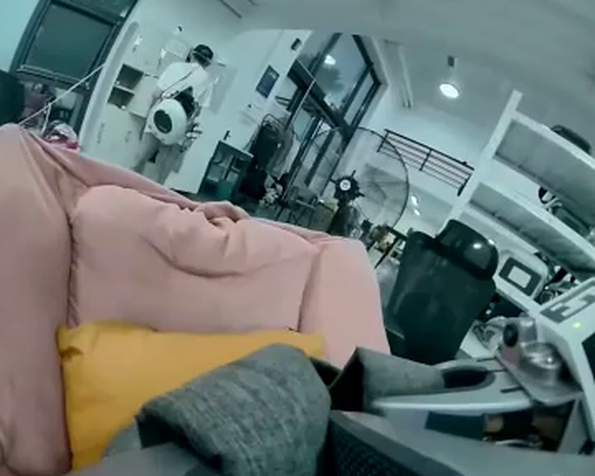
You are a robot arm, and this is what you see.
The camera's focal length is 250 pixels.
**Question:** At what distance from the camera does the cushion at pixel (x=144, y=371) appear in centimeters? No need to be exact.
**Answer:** Around 21 cm.

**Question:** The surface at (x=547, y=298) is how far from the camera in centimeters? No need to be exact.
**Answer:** Close to 106 cm.

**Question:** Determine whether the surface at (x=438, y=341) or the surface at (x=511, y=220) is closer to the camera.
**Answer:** The surface at (x=438, y=341) is closest.

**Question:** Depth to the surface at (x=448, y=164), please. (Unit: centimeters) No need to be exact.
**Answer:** Roughly 611 cm from the viewpoint.

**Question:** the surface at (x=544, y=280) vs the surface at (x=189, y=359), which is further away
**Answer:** The surface at (x=544, y=280) is deeper.

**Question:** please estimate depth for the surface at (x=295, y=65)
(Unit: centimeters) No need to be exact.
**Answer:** Roughly 435 cm from the viewpoint.

